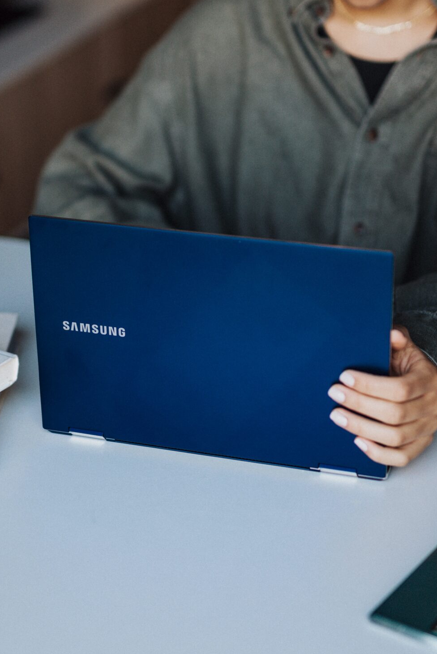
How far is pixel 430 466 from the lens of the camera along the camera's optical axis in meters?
1.07

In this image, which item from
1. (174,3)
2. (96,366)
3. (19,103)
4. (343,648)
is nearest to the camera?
(343,648)

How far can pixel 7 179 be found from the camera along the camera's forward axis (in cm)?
287

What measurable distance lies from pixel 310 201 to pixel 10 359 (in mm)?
639

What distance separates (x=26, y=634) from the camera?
881 millimetres

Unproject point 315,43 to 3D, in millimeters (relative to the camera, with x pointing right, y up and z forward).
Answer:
(127, 371, 1524)

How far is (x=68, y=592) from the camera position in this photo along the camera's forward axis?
3.02 feet

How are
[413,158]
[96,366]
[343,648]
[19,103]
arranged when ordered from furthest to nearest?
1. [19,103]
2. [413,158]
3. [96,366]
4. [343,648]

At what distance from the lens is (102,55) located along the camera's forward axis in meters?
3.19

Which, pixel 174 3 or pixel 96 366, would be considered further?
pixel 174 3

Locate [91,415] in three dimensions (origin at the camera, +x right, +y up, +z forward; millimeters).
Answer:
(-116, -80, 1076)

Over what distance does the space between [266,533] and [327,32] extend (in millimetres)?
787

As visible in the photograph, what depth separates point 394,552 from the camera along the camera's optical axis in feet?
3.16

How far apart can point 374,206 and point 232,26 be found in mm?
312

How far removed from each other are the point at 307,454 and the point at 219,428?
0.08m

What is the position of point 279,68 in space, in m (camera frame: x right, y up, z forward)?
(0.08, 0.35, 1.56)

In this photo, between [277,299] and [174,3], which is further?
[174,3]

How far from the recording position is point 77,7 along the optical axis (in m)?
3.20

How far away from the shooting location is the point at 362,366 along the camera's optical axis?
97 centimetres

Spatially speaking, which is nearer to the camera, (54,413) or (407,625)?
(407,625)

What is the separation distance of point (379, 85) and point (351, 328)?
643mm

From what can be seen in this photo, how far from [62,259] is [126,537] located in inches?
9.3

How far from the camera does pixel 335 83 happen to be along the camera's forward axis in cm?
151
